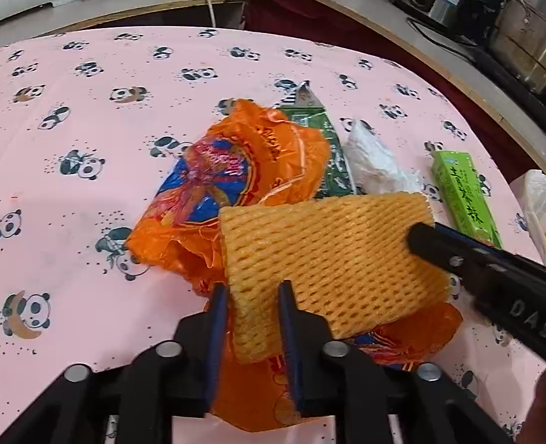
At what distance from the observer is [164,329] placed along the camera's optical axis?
0.14m

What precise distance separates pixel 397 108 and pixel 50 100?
0.37m

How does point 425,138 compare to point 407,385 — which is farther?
point 425,138

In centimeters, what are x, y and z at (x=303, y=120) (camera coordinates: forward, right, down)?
(22.5, 2.4, -7.7)

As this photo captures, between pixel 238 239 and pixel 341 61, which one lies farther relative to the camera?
pixel 341 61

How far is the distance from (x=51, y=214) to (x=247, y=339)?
14.8cm

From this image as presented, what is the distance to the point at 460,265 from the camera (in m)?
0.12

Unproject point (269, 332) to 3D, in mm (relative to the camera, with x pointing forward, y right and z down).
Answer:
(118, -1, 44)

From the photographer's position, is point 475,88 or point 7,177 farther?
point 475,88

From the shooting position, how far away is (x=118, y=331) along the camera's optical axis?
136 mm

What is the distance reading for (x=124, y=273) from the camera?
15.4 centimetres

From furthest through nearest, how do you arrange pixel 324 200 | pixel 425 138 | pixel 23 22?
pixel 23 22
pixel 425 138
pixel 324 200

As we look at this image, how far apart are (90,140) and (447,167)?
0.30 metres

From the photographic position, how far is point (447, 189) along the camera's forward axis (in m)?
0.25

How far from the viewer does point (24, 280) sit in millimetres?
134

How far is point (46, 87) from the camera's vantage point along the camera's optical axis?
8.93 inches

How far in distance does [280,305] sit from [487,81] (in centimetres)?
68.4

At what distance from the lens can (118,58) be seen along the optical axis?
0.27 meters

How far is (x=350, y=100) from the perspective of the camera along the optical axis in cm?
30.9

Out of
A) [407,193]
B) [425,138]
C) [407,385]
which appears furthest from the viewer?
[425,138]

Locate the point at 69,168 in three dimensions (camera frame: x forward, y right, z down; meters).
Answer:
(0.182, -0.144, -0.037)

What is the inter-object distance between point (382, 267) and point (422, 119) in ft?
0.88

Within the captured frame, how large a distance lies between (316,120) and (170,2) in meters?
0.47
